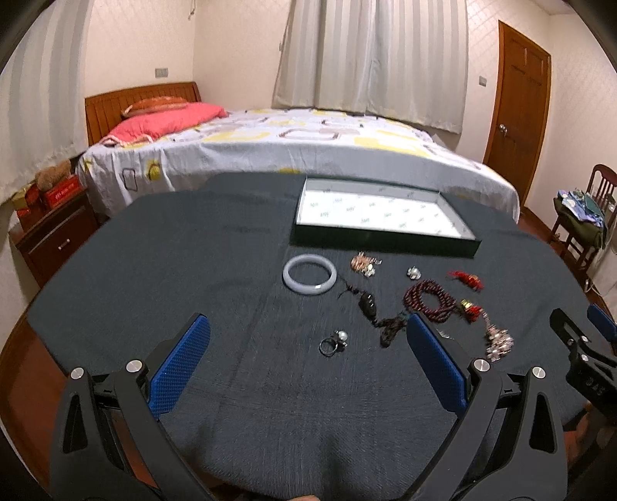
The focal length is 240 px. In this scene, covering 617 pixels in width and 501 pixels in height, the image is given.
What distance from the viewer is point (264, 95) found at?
1.791 metres

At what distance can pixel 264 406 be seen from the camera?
0.562 feet

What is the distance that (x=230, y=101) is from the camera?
184.2 centimetres

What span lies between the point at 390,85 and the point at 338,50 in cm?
51.2

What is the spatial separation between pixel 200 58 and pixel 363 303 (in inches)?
101.34

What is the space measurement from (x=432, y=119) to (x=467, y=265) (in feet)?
6.132

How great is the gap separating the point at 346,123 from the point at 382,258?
1.098 meters

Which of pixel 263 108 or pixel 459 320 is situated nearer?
pixel 459 320

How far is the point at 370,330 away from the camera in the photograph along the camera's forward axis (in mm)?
243

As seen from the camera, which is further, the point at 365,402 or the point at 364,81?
the point at 364,81

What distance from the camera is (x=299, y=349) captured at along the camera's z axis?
0.222 m

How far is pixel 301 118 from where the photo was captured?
1.292 meters

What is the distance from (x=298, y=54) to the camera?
147.7cm

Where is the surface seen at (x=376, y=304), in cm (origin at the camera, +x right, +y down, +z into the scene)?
(8.1, 6.6, 27.4)

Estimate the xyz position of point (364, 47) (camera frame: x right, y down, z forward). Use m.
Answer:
(0.441, -1.609, 1.352)

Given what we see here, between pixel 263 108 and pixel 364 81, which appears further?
pixel 263 108

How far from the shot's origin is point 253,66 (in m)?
1.628

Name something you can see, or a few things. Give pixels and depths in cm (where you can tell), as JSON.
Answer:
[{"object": "red bead bracelet", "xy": [428, 300]}, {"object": "open green tray", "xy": [385, 241], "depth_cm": 35.3}, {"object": "cord", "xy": [368, 305]}, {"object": "pearl ring", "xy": [335, 342]}, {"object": "white bangle", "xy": [310, 274]}, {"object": "dark cloth-covered table", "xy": [193, 262], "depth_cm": 31.8}]
